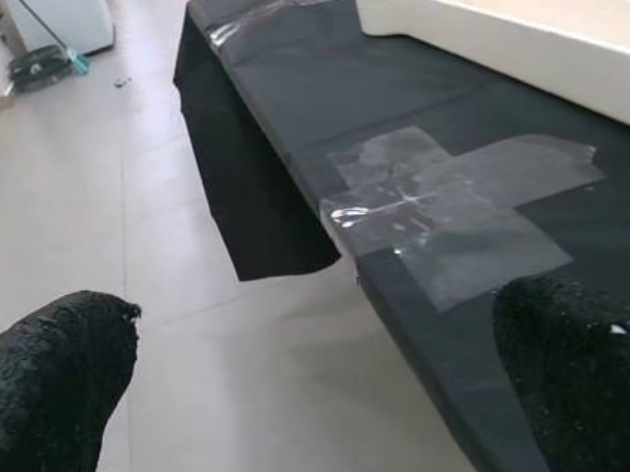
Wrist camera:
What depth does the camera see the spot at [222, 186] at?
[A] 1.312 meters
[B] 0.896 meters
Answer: B
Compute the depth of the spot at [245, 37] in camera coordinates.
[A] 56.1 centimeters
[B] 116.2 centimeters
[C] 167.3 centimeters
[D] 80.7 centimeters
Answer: A
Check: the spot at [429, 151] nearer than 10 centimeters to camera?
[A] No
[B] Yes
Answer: A
